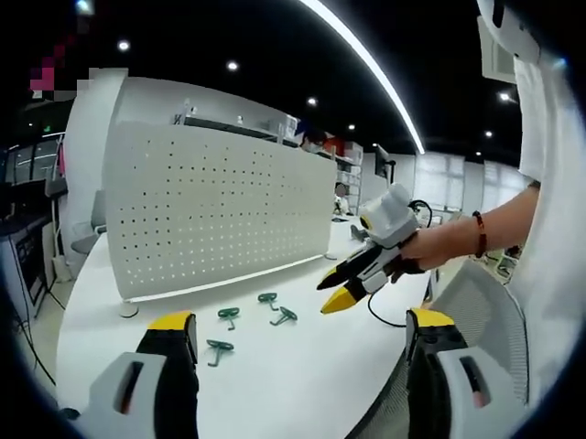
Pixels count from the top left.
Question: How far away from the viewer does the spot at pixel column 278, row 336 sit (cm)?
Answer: Roughly 30.0 cm from the viewpoint.

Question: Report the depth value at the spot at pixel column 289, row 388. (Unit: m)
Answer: Its depth is about 0.189 m.

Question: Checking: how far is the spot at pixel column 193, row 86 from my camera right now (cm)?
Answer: Maybe 204.1 cm.

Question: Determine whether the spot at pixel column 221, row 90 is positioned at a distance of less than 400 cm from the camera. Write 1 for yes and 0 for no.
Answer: 1

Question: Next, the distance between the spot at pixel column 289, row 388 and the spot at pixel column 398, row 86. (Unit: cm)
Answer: Straight line: 376.7 cm.

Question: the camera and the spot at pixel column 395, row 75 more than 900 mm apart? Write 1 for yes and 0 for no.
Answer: 1

